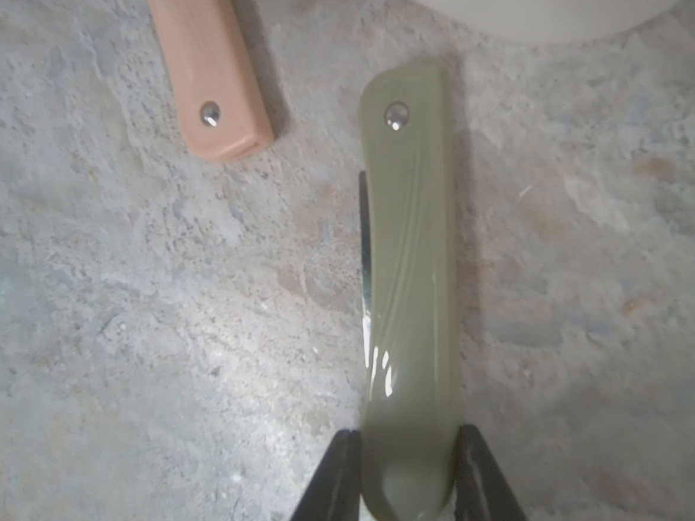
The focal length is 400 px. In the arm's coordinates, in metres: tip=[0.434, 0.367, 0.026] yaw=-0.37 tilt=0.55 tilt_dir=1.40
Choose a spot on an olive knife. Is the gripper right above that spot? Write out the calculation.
Olive knife: pixel (410, 272)
Where the gripper would land: (407, 442)
Error right in the picture ≈ 0.001 m
Error up in the picture ≈ 0.038 m
Picture right, in the arm's axes = (cos(yaw), sin(yaw)) = (cos(-0.37), sin(-0.37)) = (0.932, -0.362)
Picture up, in the arm's axes = (-sin(yaw), cos(yaw)) = (0.362, 0.932)
Move = error right * picture right + error up * picture up = 0.001 * (0.932, -0.362) + 0.038 * (0.362, 0.932) = (0.015, 0.035) m
New position = tip + move = (0.434, 0.367) + (0.015, 0.035) = (0.449, 0.402) m
Distance to move = sqrt(0.015^2 + 0.035^2) = 0.038 m
Lined up (within 0.02 m)? 0.038 >= 0.02, so no
